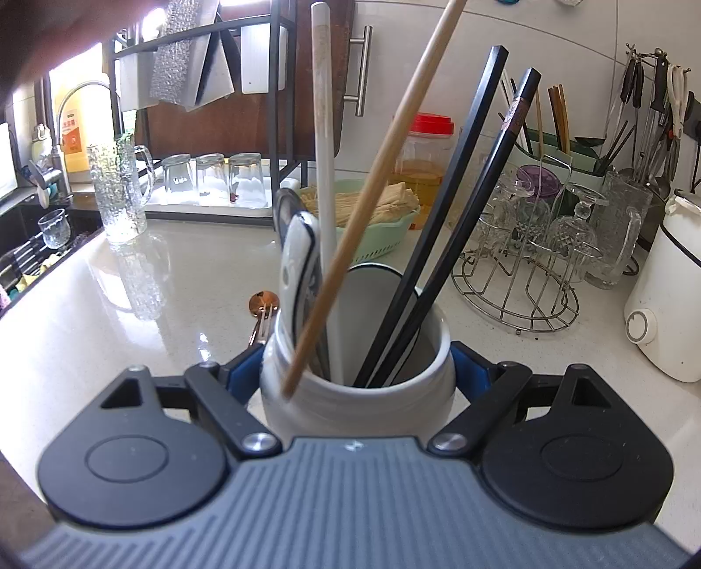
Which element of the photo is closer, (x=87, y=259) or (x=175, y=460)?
(x=175, y=460)

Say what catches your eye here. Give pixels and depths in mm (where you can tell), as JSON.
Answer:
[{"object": "white ceramic utensil holder", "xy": [354, 407], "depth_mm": 91}, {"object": "white appliance", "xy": [665, 298]}, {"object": "sink", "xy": [27, 245]}, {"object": "copper spoon", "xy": [263, 304], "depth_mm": 311}, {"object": "white counter", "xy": [131, 314], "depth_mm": 290}, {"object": "green basket", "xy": [377, 227]}]

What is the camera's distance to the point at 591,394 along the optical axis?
0.068 metres

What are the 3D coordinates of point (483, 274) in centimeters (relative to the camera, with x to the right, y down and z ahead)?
(16.1, 0.6, 38.6)

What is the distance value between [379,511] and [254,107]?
21.41 inches

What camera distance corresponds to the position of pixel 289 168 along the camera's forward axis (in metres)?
0.474

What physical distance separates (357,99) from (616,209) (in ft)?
1.313

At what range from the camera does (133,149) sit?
0.391 meters

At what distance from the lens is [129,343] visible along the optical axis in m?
0.256

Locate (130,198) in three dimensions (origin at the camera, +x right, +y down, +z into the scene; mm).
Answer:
(-346, -110, 406)

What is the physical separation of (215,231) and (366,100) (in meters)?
0.323

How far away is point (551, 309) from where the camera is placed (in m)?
0.331

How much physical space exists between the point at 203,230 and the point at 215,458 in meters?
0.462

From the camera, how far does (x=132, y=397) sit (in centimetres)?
7.0

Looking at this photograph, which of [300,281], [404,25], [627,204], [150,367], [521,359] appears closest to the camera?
[300,281]

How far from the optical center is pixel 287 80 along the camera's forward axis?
411mm

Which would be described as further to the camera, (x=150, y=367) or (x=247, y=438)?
(x=150, y=367)

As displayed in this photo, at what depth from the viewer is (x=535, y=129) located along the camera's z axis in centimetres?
45.7
